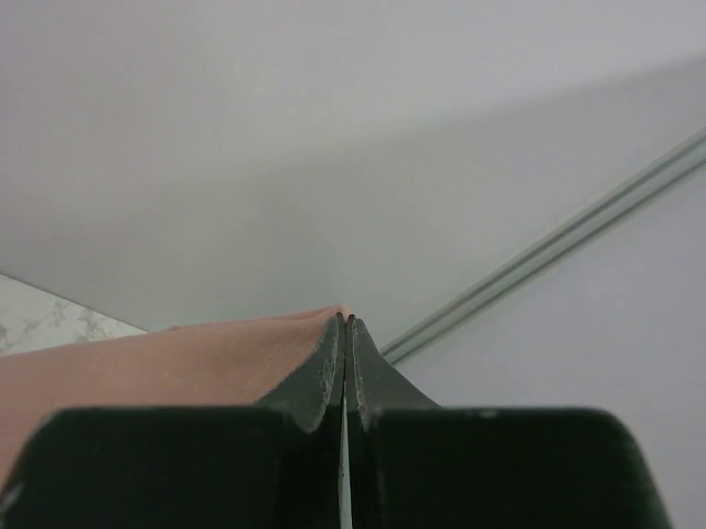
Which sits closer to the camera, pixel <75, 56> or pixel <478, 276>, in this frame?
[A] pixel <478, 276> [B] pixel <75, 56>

B

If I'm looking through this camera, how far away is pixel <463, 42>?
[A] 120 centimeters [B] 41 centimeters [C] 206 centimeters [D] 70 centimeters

B

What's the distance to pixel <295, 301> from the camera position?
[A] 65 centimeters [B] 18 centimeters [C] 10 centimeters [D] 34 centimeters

A

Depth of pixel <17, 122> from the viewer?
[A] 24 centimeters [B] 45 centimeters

B

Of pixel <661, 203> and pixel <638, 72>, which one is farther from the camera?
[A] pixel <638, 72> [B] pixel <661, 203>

B

